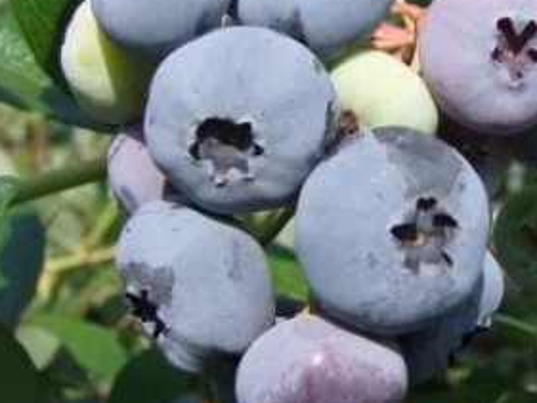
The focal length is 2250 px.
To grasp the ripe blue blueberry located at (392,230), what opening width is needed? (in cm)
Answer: 1.8 cm
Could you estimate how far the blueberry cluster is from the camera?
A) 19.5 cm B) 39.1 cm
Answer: A
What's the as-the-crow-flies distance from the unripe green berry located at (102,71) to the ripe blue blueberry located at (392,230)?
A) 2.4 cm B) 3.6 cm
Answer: B
